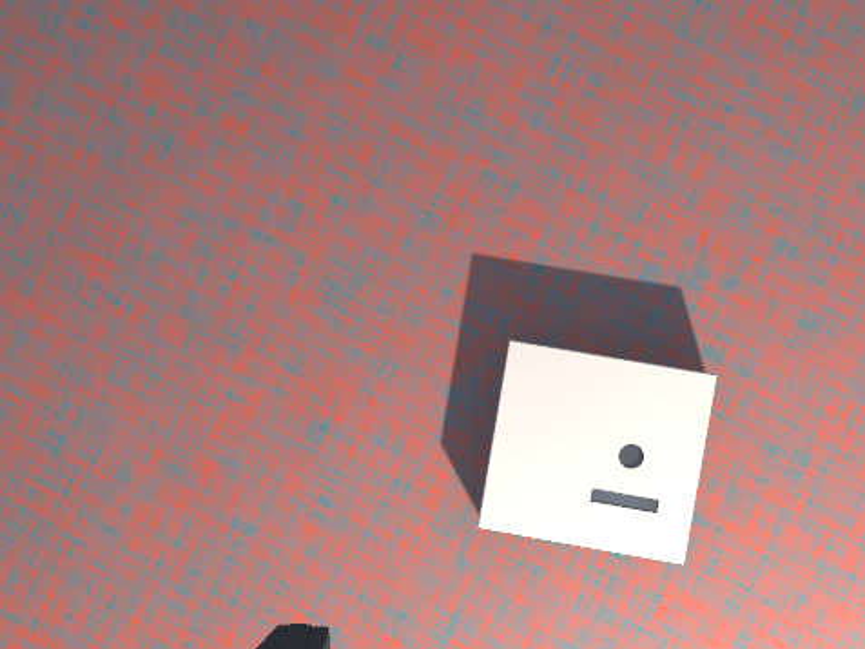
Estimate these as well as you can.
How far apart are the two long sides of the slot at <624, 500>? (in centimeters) 0.6 cm
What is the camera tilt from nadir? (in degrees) 5°
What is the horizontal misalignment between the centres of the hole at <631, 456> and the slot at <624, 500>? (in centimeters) 1.8 cm
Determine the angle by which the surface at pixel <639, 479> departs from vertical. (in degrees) 89°
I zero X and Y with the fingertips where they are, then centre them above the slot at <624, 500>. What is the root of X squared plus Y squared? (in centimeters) 4.3 cm
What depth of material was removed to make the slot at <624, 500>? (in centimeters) 0.5 cm
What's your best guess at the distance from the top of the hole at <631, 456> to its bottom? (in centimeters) 1.4 cm
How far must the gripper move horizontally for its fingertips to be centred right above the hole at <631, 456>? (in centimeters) 3.7 cm
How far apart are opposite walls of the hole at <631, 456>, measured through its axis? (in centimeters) 1.0 cm
